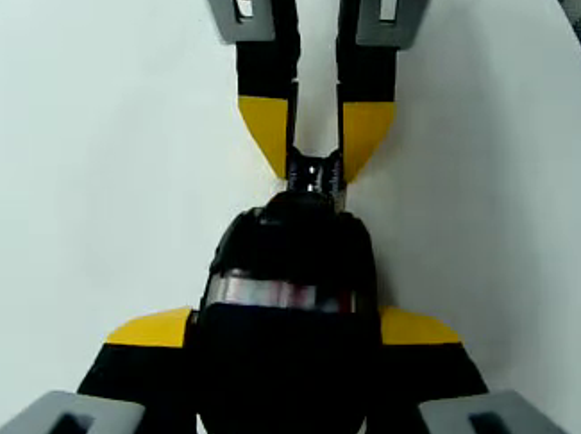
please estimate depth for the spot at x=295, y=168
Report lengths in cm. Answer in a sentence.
From where the picture was taken, the spot at x=295, y=168 is about 17.1 cm away.

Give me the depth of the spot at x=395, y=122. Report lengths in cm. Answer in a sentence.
Along the camera's viewing axis, the spot at x=395, y=122 is 18.6 cm out.

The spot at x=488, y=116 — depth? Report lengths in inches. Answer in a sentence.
Measured from the camera, the spot at x=488, y=116 is 7.3 in away.

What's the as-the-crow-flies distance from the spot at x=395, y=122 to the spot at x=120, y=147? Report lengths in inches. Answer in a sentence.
The 3D distance between the spot at x=395, y=122 and the spot at x=120, y=147 comes to 5.9 in.

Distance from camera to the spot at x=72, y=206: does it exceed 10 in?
no

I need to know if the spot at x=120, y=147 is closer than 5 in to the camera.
no

